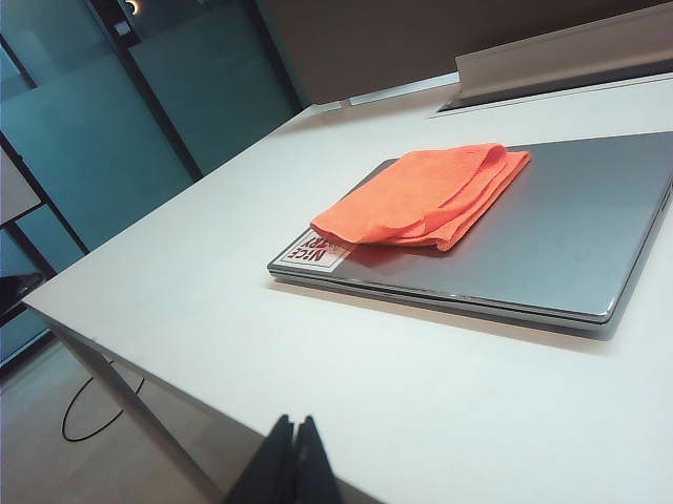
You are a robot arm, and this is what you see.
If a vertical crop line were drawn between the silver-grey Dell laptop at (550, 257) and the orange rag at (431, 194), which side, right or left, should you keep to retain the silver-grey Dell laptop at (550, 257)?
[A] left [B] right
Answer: [B] right
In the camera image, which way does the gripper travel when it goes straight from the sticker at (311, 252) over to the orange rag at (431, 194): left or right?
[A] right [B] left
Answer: [A] right
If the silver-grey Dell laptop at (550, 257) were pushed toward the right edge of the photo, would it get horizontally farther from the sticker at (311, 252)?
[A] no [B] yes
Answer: [B] yes
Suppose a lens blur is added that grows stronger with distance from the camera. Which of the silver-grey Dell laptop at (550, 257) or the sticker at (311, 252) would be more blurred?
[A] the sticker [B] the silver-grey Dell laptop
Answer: [A] the sticker
